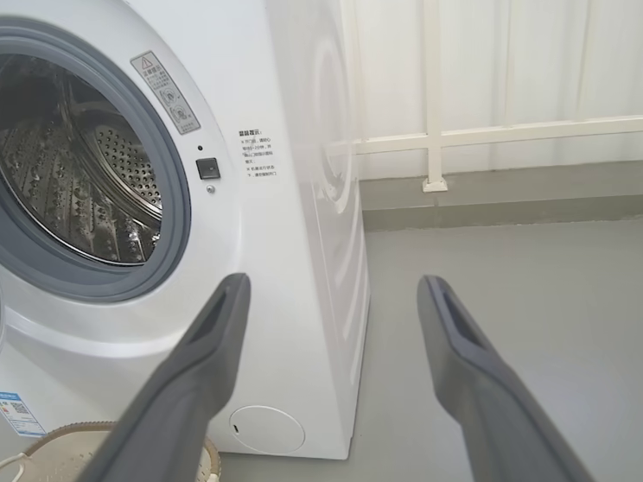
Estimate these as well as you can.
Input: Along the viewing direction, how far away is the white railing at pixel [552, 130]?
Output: That's 122.6cm.
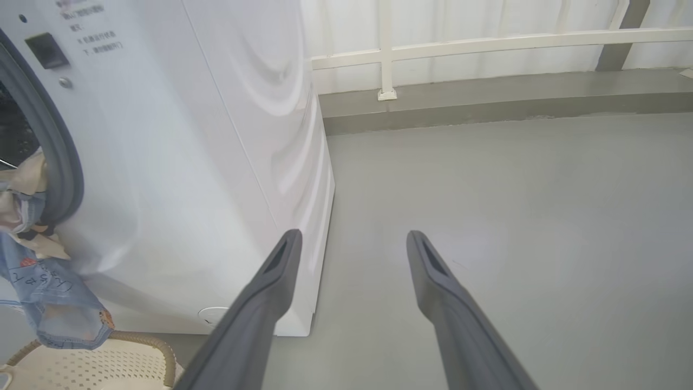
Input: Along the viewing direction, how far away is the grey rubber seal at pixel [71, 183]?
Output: That's 26.4cm.
